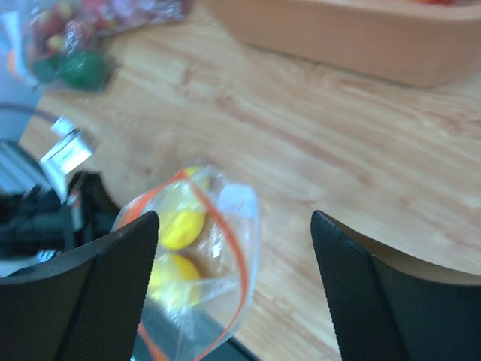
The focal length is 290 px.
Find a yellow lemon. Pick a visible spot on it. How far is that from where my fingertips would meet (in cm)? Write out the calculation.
Where the fingertips would meet: at (235, 219), depth ≈ 14.9 cm
Yellow lemon: at (174, 289), depth ≈ 35.8 cm
Ahead = object depth - fingertip depth = 35.8 - 14.9 = 20.9 cm
Right of the fingertips ≈ -7.6 cm
Down from the fingertips ≈ 11.5 cm
Distance = sqrt(ahead^2 + right^2 + down^2) = sqrt(20.9^2 + (-7.6)^2 + 11.5^2) = 25.0 cm
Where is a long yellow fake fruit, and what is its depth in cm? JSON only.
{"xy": [181, 226], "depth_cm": 37.6}
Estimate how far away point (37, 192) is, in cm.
33.4
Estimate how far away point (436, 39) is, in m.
0.23
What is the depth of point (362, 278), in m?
0.09
